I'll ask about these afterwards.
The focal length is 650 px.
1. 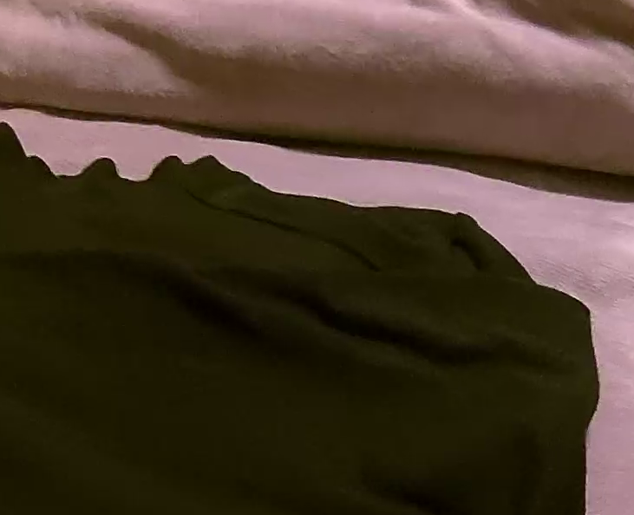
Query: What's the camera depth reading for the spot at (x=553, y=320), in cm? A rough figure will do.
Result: About 21 centimeters.
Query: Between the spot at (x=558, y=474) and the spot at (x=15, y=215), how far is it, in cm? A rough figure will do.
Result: About 24 centimeters.
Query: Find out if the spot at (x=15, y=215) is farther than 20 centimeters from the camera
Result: Yes.
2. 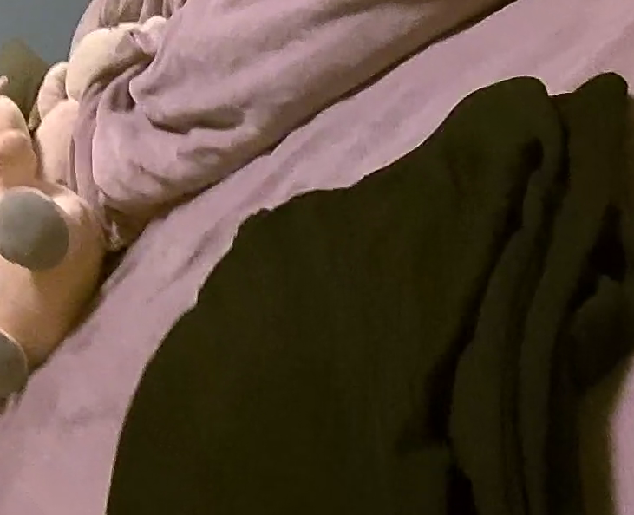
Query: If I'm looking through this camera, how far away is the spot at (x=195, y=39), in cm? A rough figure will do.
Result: About 66 centimeters.
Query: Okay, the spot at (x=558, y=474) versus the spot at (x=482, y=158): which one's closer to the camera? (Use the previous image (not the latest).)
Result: The spot at (x=558, y=474).
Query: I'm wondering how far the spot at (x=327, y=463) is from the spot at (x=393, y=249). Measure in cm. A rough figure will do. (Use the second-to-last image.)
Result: About 10 centimeters.
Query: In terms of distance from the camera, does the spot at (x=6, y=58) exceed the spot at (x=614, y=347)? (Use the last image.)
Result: Yes.
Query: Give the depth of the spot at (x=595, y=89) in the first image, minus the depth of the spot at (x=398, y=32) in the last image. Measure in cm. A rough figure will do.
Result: -11 centimeters.
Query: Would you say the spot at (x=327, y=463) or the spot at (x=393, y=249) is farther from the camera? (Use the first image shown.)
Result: The spot at (x=393, y=249).
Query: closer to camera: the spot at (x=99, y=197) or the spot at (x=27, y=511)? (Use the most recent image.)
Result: The spot at (x=27, y=511).
